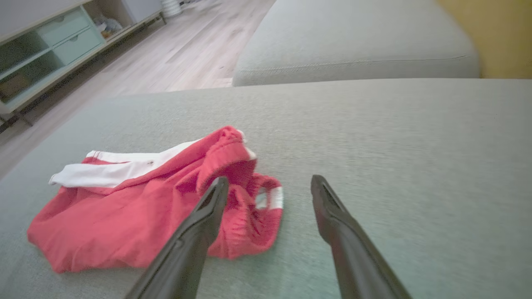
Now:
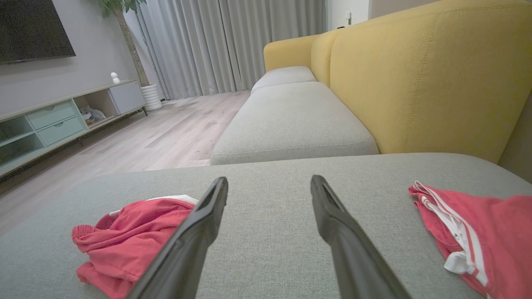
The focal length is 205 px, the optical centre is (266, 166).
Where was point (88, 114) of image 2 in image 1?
[103, 25]
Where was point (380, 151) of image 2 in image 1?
[481, 72]
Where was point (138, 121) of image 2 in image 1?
[157, 31]
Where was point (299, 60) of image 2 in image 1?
out of view
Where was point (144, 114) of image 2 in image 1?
[163, 22]
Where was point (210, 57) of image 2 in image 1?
out of view
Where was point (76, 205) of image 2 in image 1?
[72, 139]
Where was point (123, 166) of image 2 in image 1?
[145, 85]
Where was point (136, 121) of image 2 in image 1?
[155, 30]
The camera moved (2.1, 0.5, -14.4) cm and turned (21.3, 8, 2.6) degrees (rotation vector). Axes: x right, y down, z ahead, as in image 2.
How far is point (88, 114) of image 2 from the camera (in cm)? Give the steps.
Match in image 1: (103, 25)
Lens distortion: too large to triangulate
Depth by eye ≈ 218.9 cm
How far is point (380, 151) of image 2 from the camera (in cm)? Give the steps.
Match in image 1: (481, 72)
Lens distortion: too large to triangulate
Depth by eye ≈ 66.4 cm
